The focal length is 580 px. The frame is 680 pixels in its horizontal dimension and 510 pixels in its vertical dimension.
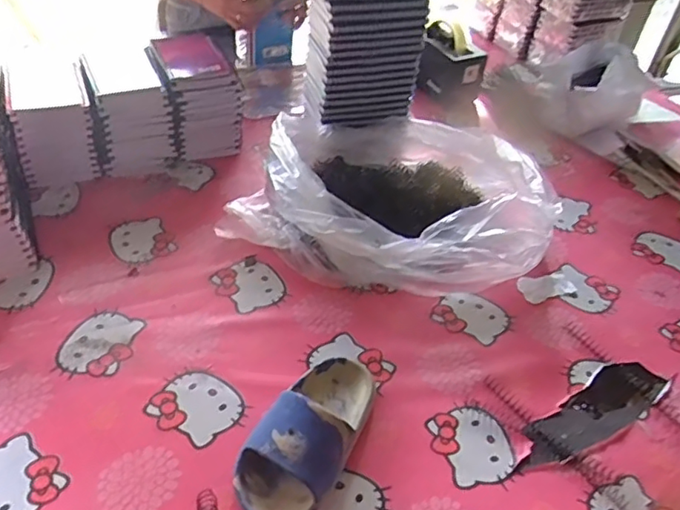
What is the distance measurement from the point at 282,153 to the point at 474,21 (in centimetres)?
85.8

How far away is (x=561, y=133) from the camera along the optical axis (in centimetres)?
102.2

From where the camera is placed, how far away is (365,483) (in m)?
0.518

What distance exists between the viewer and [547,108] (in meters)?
1.026

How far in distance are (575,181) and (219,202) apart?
0.541m

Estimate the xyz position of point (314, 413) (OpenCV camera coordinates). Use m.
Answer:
(-0.022, 0.135, 0.497)

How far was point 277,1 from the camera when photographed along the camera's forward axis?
3.432 ft

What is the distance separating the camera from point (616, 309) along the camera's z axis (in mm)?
696

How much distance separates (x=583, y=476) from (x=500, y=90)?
77.5cm

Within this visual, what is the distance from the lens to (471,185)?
82.6 centimetres

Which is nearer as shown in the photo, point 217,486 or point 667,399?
point 217,486

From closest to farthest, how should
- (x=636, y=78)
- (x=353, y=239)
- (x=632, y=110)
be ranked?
(x=353, y=239), (x=636, y=78), (x=632, y=110)

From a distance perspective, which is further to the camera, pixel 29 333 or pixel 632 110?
pixel 632 110

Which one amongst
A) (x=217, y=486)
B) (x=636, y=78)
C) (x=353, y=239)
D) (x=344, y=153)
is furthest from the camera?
(x=636, y=78)

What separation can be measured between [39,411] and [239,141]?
483mm

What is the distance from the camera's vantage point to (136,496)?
0.495 metres

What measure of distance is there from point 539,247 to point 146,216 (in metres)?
0.496

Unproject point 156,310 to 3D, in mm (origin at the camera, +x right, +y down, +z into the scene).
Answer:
(-203, 62, 646)

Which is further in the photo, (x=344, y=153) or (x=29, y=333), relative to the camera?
(x=344, y=153)

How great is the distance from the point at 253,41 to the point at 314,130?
1.231ft

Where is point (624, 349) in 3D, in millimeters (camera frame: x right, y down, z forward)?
(318, 106, 653)

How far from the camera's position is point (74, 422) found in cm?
54.0

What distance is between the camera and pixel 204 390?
57.5 centimetres
